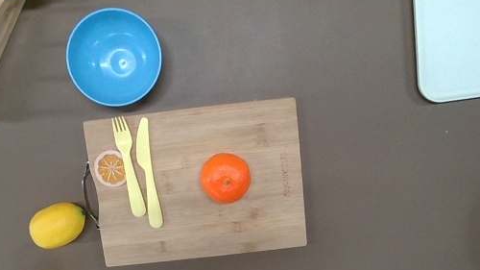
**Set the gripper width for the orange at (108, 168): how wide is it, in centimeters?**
around 5cm

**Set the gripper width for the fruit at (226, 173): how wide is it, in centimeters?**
around 7cm

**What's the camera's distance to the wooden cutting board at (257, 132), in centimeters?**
around 58cm

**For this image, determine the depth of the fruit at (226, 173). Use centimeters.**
around 53cm

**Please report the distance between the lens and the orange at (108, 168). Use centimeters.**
around 58cm

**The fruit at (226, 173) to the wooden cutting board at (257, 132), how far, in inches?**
around 4in

